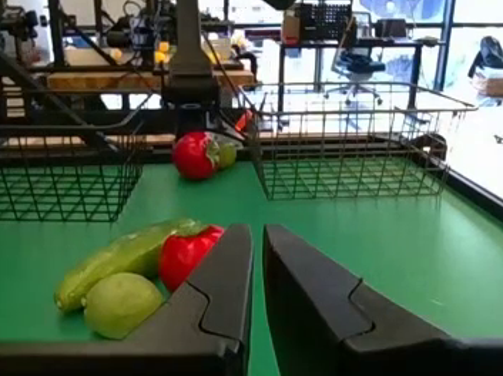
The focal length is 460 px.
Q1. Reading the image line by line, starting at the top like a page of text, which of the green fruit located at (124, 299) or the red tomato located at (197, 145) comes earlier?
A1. the red tomato

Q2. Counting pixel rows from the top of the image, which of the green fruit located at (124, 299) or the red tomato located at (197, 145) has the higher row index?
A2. the green fruit

